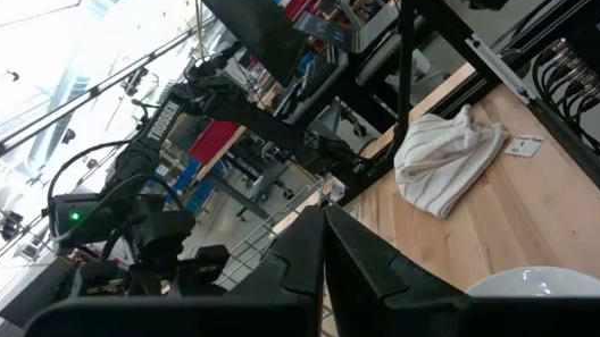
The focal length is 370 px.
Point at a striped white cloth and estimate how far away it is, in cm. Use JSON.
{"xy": [449, 151], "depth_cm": 59.5}
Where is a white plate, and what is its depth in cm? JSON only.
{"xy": [530, 281], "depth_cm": 36.1}
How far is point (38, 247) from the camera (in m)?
4.255
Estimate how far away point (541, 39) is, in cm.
62.3
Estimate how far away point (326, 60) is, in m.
1.364
